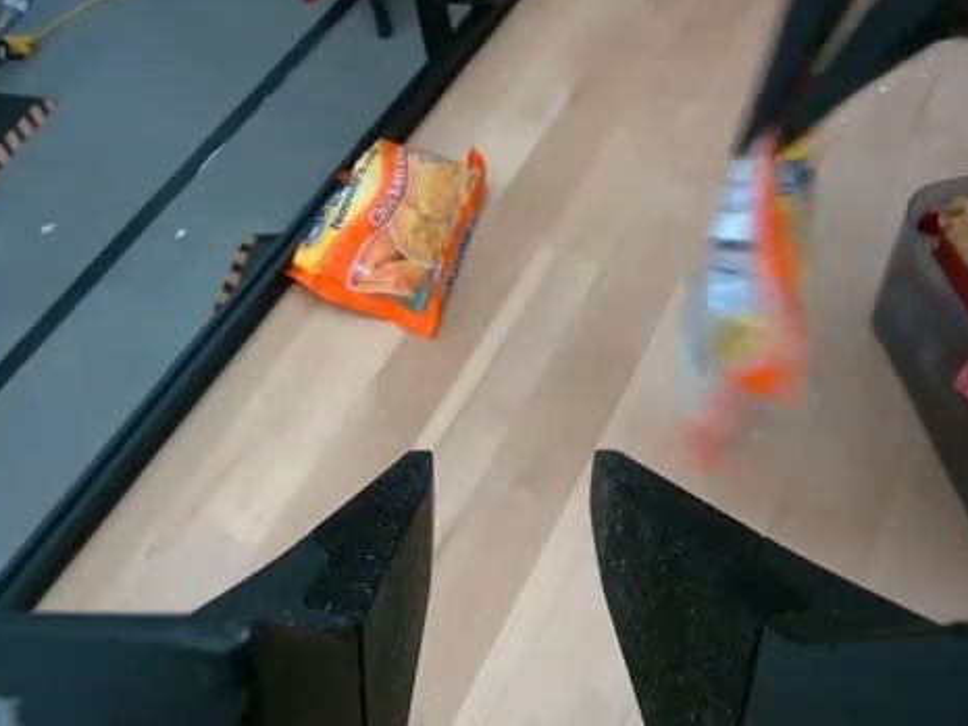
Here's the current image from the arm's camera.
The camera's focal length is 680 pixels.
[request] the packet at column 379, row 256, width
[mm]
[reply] It measures about 97 millimetres.
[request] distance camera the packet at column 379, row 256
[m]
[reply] Roughly 0.434 metres.
